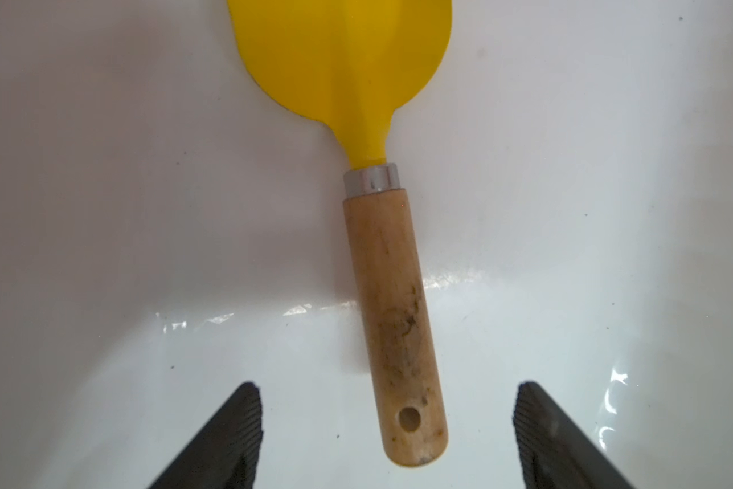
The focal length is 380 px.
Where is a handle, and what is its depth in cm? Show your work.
Pixel: (375, 206)
Endpoints: (363, 321), (426, 310)
Apparent size = sqrt((426 - 363)^2 + (321 - 310)^2) = 64 px
Actual size: about 2.0 cm
Depth = focal length * actual size / apparent size = 380 * 2.0 / 64 = 11.9 cm
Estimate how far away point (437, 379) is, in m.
0.126
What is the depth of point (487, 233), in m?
0.151
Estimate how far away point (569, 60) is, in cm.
14.7
